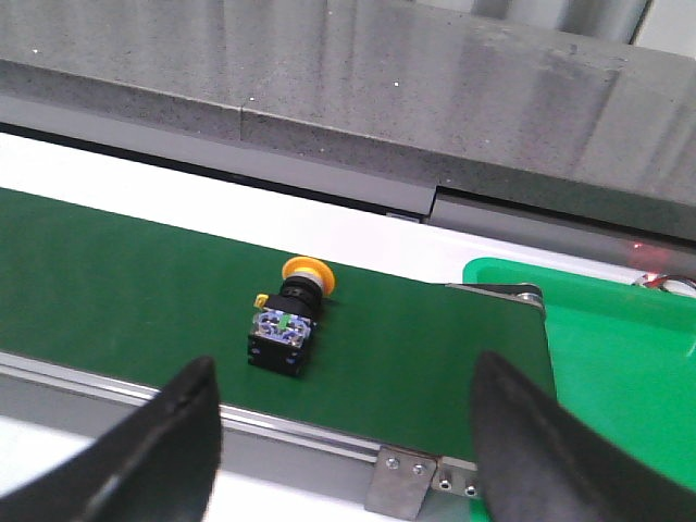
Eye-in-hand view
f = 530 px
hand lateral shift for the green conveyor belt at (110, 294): Left 16.3 cm
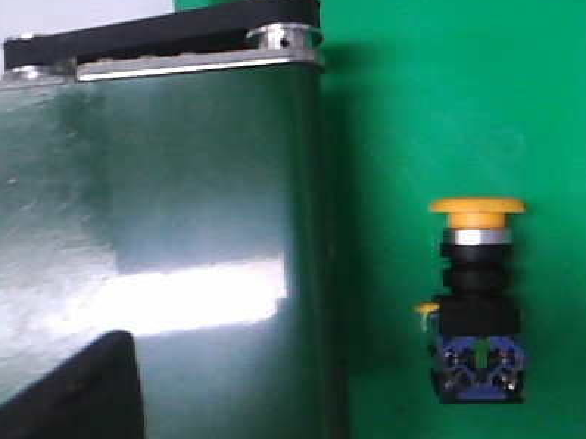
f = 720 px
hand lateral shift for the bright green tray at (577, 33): Right 8.0 cm
